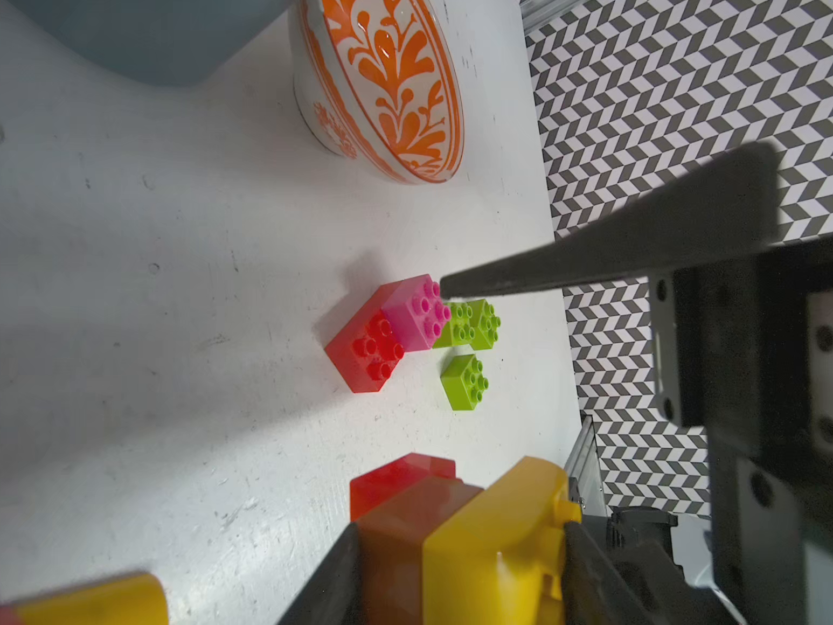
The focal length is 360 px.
Point the gripper at the bowl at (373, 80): going by the camera picture, up or down? up
Give me the range from the camera to the bowl. Measure in cm. Just the number. 23
Relative to the gripper, how far over to the left or right is the bowl in cm? 5 to the left
